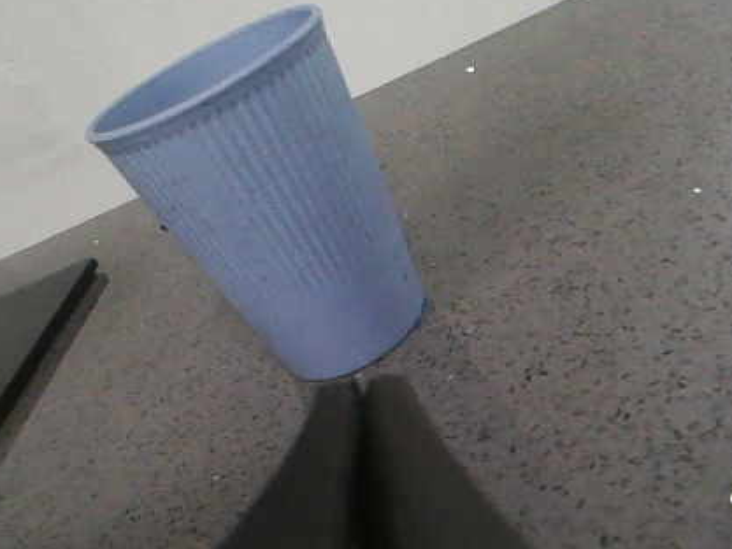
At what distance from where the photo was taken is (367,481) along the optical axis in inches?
3.70

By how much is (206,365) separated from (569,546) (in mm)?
185

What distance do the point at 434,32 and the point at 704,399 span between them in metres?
0.380

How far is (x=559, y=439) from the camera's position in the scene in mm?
218

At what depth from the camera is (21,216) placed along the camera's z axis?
610 millimetres

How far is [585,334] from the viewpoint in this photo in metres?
0.247

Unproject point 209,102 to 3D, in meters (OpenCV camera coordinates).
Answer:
(-0.042, -0.046, 0.226)

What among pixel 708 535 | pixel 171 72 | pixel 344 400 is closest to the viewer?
pixel 344 400

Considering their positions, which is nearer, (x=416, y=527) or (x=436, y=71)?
(x=416, y=527)

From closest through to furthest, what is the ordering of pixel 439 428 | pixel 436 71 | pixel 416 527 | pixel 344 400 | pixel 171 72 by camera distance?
pixel 416 527
pixel 344 400
pixel 439 428
pixel 171 72
pixel 436 71

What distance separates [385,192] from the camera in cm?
27.6

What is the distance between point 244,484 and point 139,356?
0.440 feet

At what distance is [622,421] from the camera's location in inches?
8.38

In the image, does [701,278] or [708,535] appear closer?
[708,535]

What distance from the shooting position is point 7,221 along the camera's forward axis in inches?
24.11

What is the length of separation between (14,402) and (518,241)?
0.792 ft

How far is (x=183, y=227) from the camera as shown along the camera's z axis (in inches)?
10.07

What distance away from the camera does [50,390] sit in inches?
15.48

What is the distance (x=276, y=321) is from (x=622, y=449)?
0.375 ft

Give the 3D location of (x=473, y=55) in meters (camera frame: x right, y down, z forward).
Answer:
(0.064, -0.131, 0.504)

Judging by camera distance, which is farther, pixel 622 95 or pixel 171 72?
pixel 622 95

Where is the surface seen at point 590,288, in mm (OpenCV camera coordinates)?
(69, 4, 264)

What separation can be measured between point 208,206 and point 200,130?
0.079 ft
